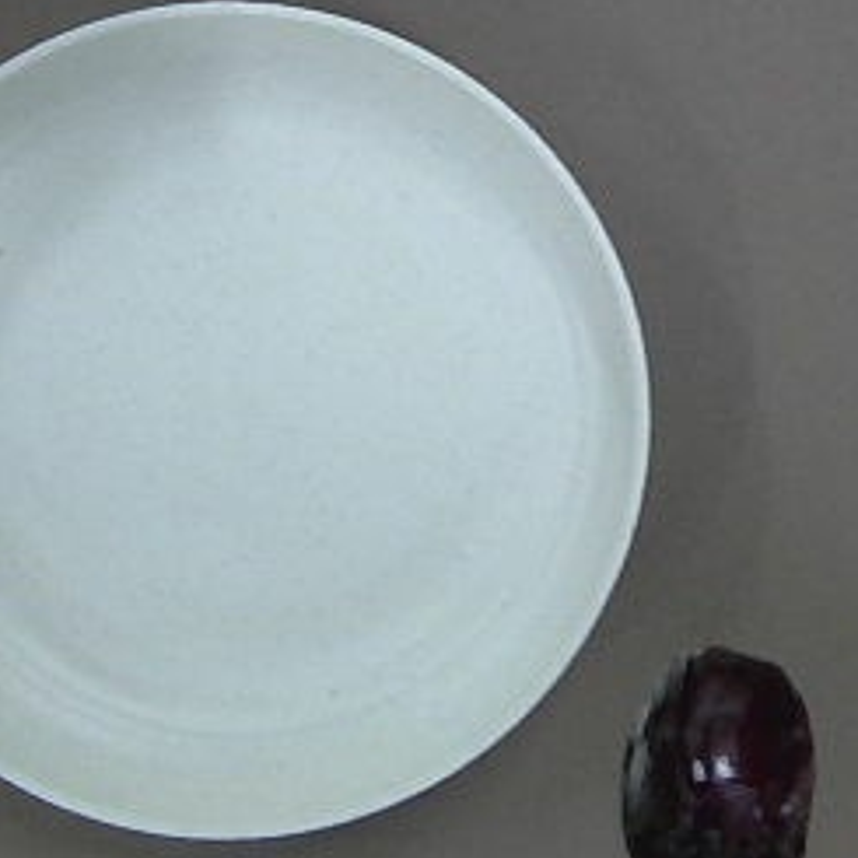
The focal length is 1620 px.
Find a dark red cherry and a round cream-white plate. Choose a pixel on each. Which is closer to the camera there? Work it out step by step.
Dark red cherry: pixel (726, 772), depth ≈ 18.4 cm
Round cream-white plate: pixel (229, 414), depth ≈ 40.8 cm
Comparison: 18.4 < 40.8
Closer to the camera: dark red cherry
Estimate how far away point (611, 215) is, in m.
0.422
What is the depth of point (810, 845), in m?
0.429
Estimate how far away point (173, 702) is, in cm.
40.3
